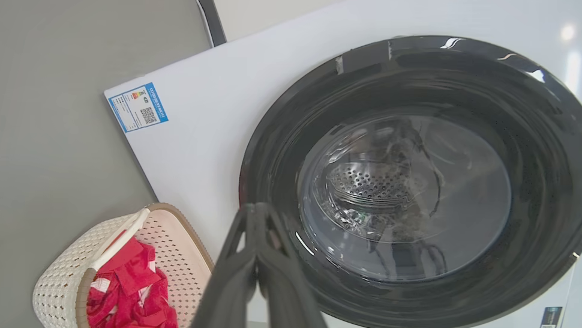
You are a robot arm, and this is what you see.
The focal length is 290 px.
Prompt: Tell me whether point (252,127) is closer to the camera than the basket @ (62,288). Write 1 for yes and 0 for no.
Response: 0

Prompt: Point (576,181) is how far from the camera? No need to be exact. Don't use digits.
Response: thirty-eight centimetres

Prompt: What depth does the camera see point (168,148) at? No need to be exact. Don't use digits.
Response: fifty-seven centimetres

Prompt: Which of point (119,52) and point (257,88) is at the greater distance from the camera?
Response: point (119,52)

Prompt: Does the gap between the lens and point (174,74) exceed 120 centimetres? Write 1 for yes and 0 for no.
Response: 0

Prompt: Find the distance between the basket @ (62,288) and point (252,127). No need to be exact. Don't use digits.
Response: thirty-seven centimetres

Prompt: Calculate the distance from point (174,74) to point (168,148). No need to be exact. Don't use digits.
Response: fifteen centimetres

